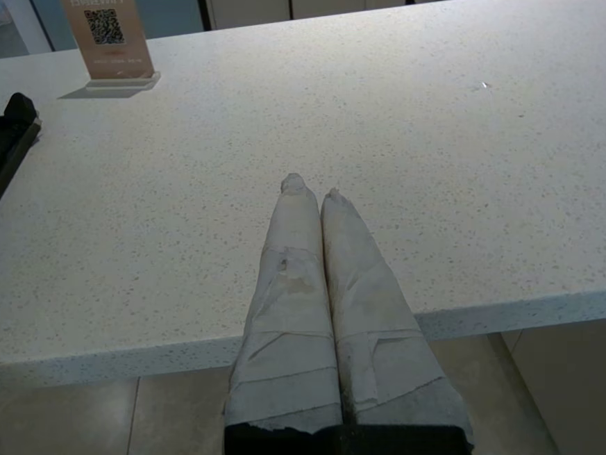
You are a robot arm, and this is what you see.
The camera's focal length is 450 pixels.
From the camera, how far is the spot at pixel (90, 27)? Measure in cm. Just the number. 57.5
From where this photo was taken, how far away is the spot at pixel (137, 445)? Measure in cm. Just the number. 108.7
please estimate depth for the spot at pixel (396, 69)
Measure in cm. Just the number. 58.7
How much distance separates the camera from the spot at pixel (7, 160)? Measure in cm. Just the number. 46.5
